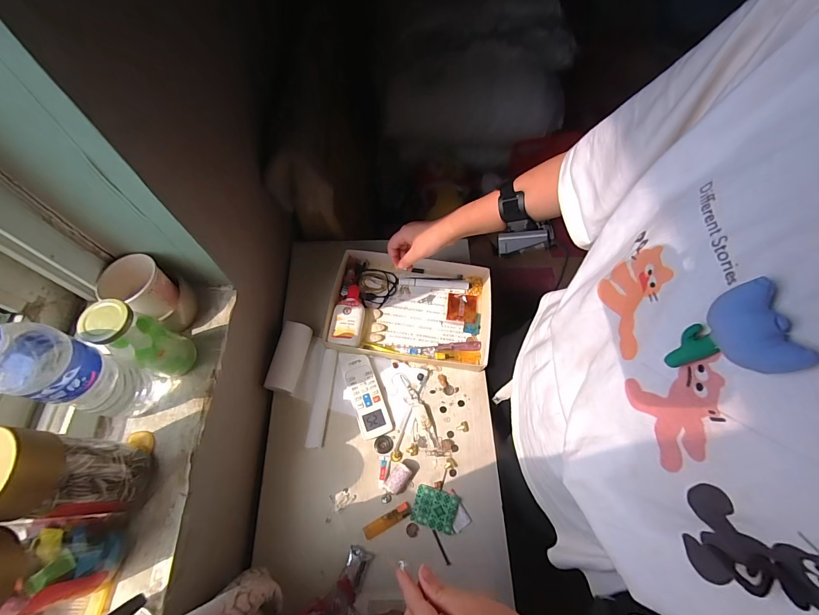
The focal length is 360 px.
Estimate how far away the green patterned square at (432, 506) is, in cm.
58.1
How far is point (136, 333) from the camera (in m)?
0.399
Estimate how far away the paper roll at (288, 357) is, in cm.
66.3
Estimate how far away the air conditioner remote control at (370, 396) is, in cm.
65.5
